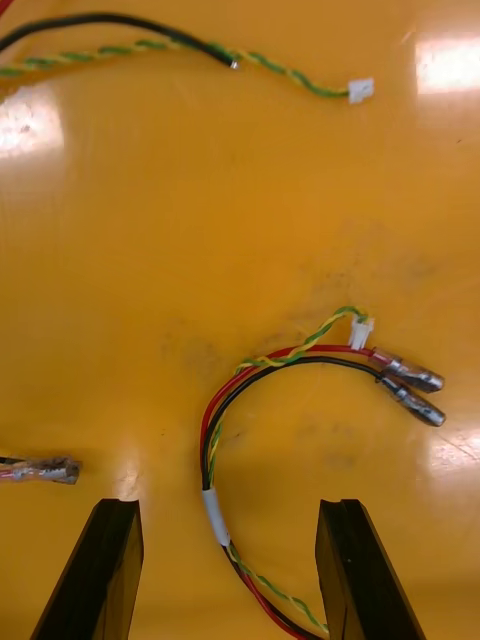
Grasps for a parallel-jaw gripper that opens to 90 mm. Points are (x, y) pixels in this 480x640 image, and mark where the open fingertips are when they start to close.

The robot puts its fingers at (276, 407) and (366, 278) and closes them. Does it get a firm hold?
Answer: No

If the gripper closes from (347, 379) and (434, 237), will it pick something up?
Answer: No

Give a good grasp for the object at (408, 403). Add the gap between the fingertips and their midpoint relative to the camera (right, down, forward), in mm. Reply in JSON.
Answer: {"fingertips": [[374, 449], [457, 322]], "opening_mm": 47, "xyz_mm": [55, 21, 119]}

